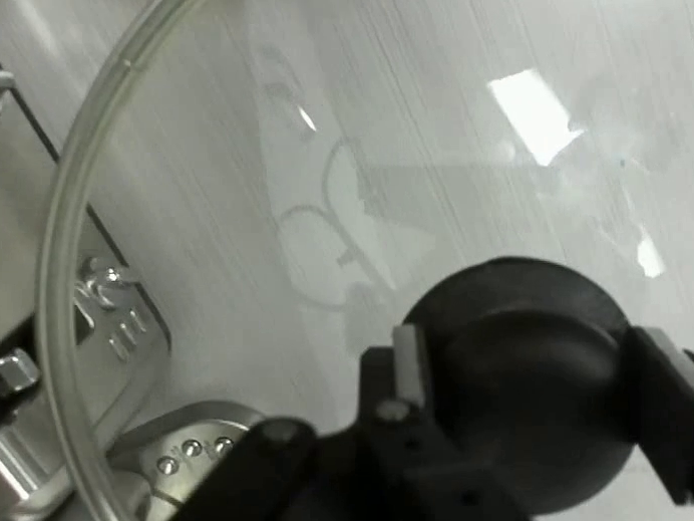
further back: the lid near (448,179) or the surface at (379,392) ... The lid near (448,179).
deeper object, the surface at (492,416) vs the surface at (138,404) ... The surface at (138,404).
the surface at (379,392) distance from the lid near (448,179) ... 13.3 in.
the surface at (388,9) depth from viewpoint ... 16.9 in.
